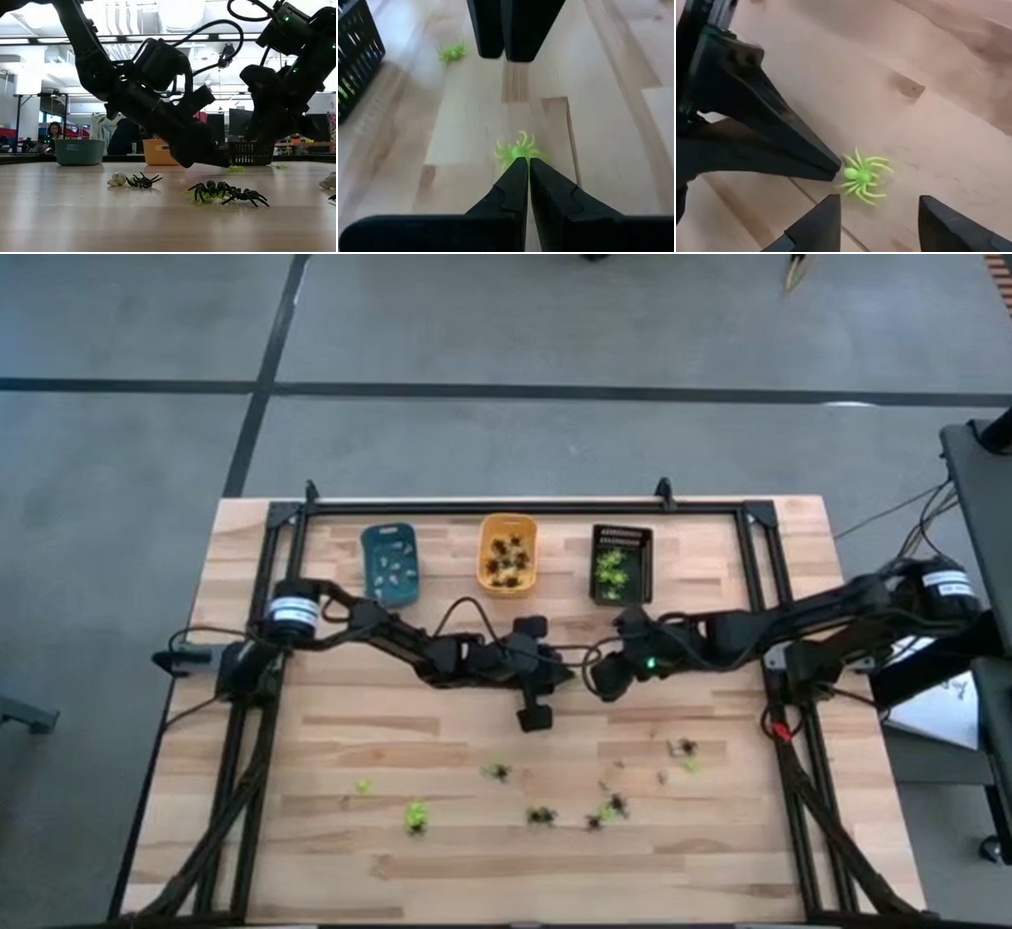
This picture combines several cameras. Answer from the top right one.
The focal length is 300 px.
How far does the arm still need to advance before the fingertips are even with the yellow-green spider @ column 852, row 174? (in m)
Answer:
The yellow-green spider @ column 852, row 174 is 0.05 meters ahead.
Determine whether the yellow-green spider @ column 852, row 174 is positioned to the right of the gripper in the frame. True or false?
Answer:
False
